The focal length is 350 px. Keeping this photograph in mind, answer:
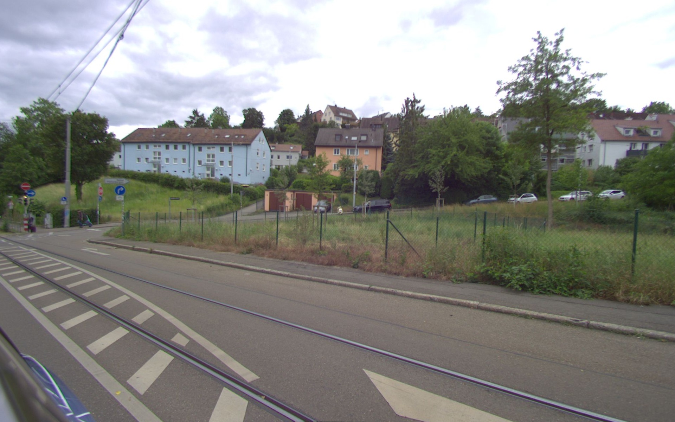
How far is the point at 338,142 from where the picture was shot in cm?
6614

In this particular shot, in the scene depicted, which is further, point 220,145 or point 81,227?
point 220,145

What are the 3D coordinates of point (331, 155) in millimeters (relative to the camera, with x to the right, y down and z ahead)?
(-93, -9925, 66047)

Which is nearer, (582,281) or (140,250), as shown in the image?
(582,281)

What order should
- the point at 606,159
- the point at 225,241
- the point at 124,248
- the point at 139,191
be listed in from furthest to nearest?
the point at 606,159, the point at 139,191, the point at 124,248, the point at 225,241

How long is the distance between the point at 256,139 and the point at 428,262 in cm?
6660

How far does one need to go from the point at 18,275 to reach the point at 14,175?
72444 mm

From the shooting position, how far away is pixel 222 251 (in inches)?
536

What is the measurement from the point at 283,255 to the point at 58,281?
5.76m

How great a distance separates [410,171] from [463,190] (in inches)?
353

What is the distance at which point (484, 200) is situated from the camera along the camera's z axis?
43373mm

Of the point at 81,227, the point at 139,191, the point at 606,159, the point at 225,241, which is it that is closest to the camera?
the point at 225,241

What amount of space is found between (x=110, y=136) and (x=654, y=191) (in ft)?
217

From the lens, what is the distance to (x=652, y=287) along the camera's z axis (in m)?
5.98

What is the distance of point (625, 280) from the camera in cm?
609

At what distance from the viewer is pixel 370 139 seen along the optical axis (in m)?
66.1

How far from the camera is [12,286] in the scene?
748cm

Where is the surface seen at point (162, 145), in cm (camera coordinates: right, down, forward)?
(-3543, -1319, 7347)

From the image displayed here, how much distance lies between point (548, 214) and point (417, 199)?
50.7 feet

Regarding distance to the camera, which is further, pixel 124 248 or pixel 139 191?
pixel 139 191

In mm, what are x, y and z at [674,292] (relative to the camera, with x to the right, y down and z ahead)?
(5676, 1333, 5809)

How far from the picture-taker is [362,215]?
32728mm

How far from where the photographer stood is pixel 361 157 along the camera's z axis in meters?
65.2
